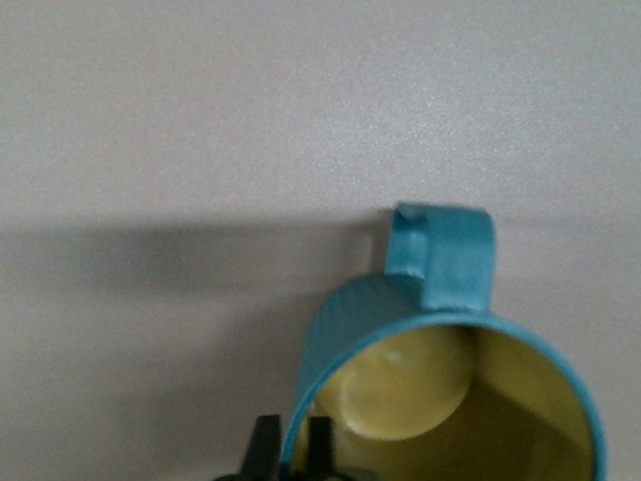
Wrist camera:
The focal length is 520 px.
Input: Tell me the distance between the cup @ (451, 334) and the spot at (256, 169). (in centimetres) Round it.
Output: 10 cm
Input: Which is nearer to the camera, would you say: the cup @ (451, 334) or the spot at (254, 471)?
Output: the spot at (254, 471)
Input: What depth would a depth sensor at the camera report for the spot at (45, 254)? (in centimetres) Round it.
Output: 20 cm
Input: Estimate how far from the lens the spot at (264, 323) is. (in centimetres) Round it.
Output: 21 cm
